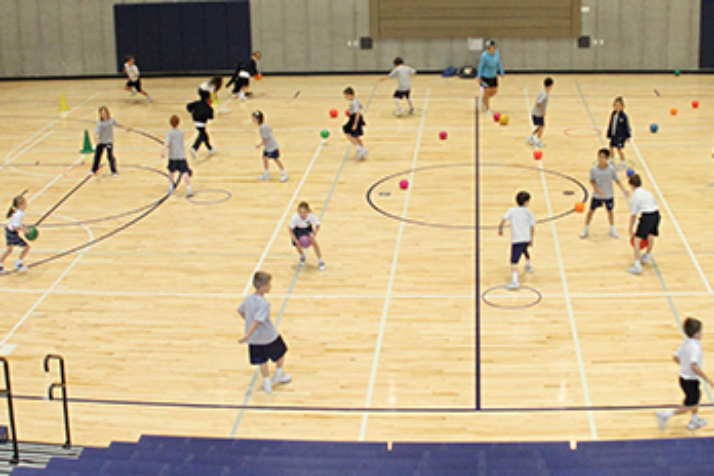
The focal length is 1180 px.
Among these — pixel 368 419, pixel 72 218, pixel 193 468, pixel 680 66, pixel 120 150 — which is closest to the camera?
pixel 193 468

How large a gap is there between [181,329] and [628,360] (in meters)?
5.81

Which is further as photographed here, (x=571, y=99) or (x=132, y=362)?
(x=571, y=99)

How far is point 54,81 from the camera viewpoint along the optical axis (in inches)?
1292

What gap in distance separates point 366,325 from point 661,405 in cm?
420

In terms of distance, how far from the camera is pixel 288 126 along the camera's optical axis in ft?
86.5

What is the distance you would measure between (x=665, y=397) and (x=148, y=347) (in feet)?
21.1

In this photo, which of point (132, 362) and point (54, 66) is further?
point (54, 66)

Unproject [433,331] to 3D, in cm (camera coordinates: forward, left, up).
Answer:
(1533, -101, -120)

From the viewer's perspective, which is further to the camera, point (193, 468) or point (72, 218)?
point (72, 218)

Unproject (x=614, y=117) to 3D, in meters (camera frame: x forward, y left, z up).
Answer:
(20.99, -4.68, 2.18)

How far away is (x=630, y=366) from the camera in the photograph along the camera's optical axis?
14131 mm

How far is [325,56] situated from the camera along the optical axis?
32.0m

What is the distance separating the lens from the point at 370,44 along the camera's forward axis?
31687 mm

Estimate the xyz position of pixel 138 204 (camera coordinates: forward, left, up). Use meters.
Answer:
(21.20, 3.81, 0.62)

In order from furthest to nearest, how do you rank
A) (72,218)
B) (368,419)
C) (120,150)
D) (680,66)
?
(680,66), (120,150), (72,218), (368,419)

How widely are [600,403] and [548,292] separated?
11.2 feet

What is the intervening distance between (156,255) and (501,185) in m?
6.41

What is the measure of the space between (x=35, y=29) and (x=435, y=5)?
35.9 ft

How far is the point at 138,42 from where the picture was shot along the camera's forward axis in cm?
3246

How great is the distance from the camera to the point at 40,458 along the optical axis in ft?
38.6

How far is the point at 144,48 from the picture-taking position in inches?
1279

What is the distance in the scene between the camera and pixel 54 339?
1568 centimetres
